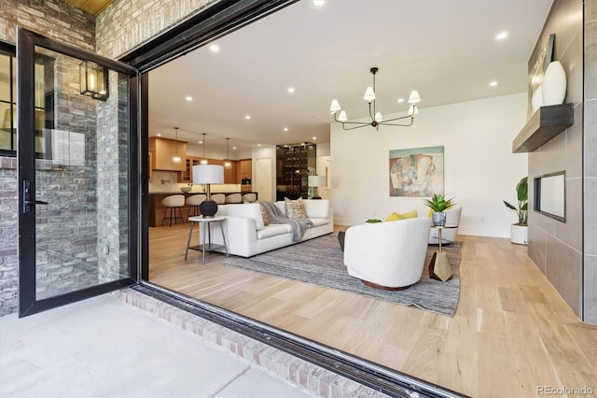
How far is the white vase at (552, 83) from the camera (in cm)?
231.2
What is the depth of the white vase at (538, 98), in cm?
281.9
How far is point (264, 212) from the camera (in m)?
4.59
